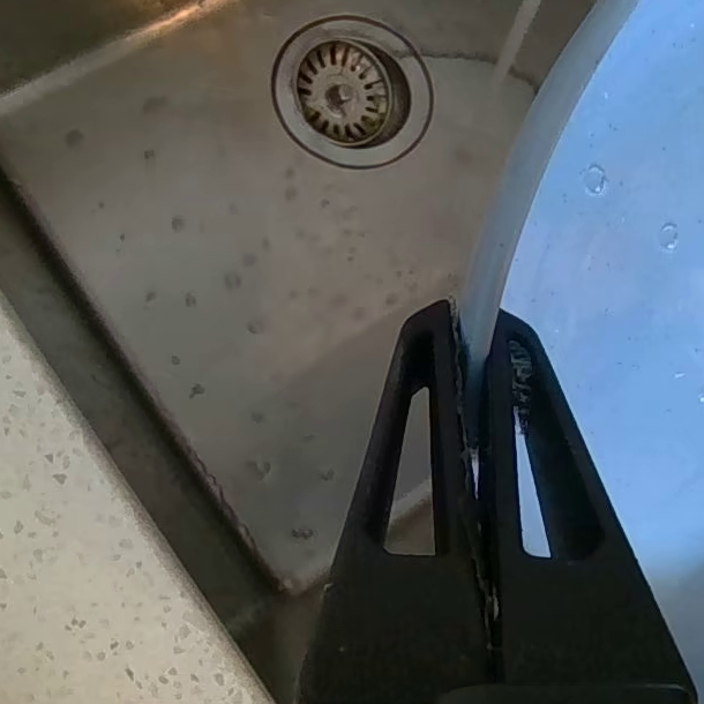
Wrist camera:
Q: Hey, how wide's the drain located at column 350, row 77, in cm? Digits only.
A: 12.0
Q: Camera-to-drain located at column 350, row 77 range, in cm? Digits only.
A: 54.6
